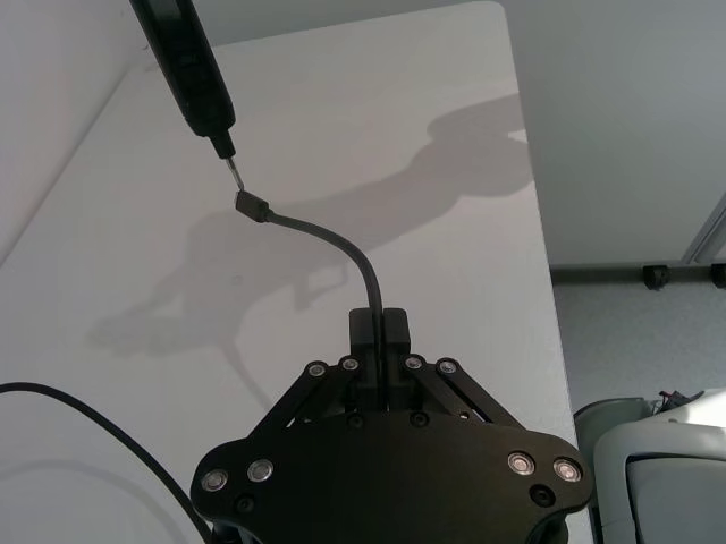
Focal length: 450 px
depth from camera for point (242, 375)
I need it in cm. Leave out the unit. 31.8
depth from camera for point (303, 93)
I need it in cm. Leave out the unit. 53.9
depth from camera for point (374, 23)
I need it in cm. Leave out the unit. 62.2
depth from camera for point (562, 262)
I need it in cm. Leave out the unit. 122.6
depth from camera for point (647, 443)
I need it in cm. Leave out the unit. 68.3
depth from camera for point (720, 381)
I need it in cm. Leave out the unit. 109.2
